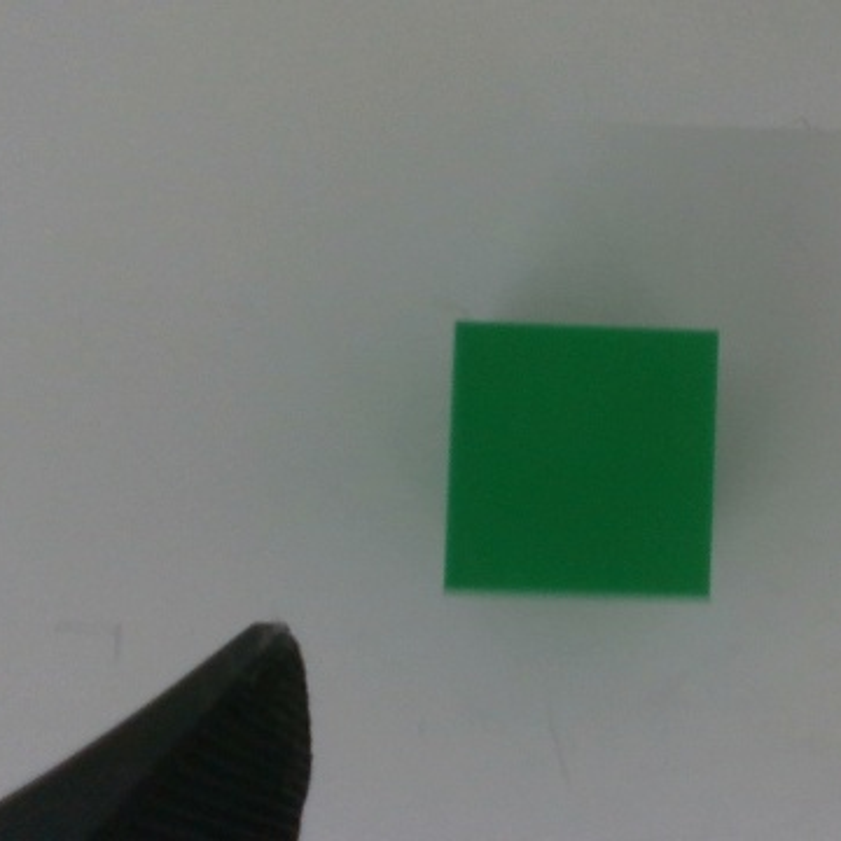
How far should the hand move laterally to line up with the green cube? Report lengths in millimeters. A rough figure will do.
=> 4 left
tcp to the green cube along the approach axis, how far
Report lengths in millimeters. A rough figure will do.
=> 78
